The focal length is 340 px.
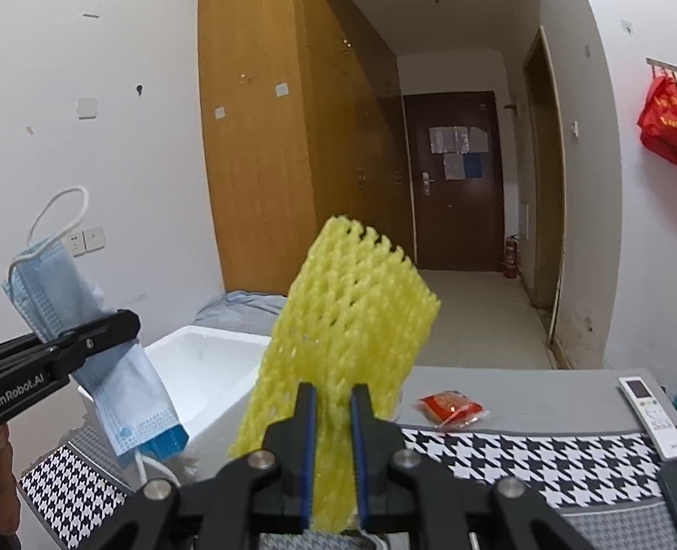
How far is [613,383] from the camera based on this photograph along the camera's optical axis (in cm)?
39.9

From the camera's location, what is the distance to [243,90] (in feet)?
4.704

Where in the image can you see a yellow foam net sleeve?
(348, 316)

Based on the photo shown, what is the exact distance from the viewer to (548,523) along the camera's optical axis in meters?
0.045

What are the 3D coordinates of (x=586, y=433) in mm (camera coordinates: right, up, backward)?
(328, -197, -323)

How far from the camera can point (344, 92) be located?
1.821m

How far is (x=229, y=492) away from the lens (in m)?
0.059

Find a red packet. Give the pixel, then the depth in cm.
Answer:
(452, 408), 40.1 cm

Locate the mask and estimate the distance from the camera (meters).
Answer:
(69, 293), 0.150 meters

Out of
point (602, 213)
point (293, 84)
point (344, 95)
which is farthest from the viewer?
point (344, 95)

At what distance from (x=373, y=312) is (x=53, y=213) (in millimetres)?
1281

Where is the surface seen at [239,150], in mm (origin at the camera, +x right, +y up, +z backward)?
(-471, 608, -1531)

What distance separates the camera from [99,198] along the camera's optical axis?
41.75 inches

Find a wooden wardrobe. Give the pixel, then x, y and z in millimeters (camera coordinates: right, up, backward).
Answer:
(276, 149), at (-279, 574, -1465)

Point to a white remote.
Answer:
(651,415)

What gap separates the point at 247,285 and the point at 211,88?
106.7 cm

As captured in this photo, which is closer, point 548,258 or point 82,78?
point 82,78

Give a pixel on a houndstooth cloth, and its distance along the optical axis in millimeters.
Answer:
(527,455), 319 millimeters

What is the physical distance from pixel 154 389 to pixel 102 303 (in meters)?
0.066

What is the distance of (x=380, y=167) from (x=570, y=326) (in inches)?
69.30

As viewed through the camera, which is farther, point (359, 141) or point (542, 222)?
point (542, 222)

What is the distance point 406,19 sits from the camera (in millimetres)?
2409

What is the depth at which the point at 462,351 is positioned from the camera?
2025 mm
